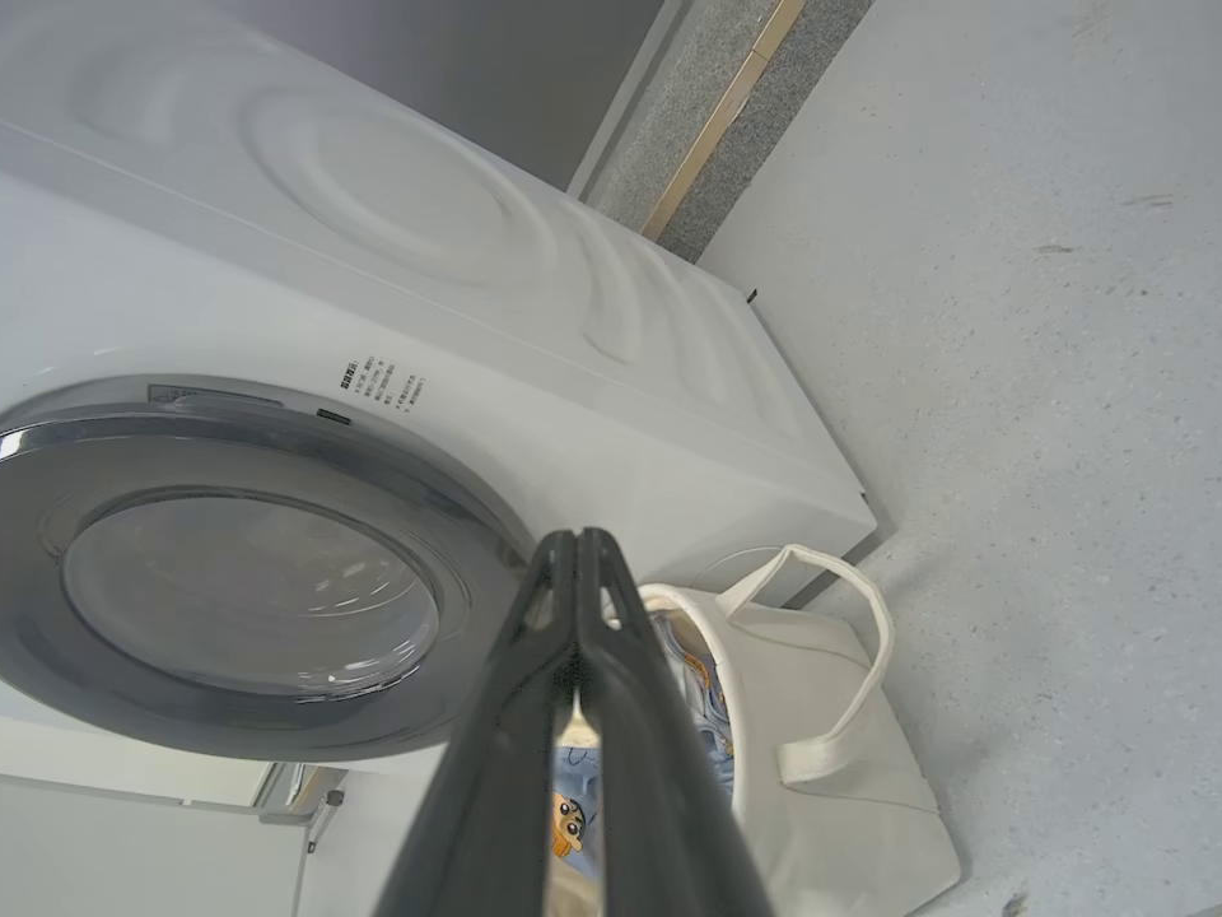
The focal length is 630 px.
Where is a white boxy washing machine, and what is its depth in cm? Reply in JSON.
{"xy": [223, 358], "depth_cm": 36.9}
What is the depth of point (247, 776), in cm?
205.9
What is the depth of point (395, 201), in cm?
48.7
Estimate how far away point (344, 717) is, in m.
0.628
